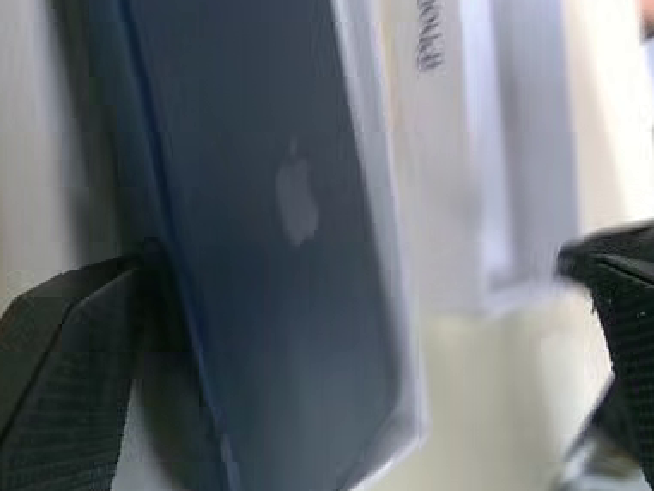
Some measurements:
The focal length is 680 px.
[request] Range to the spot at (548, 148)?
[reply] 26.8 centimeters.
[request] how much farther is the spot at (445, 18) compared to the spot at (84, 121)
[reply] 10.1 centimeters.
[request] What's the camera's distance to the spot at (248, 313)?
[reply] 10.5 centimeters.
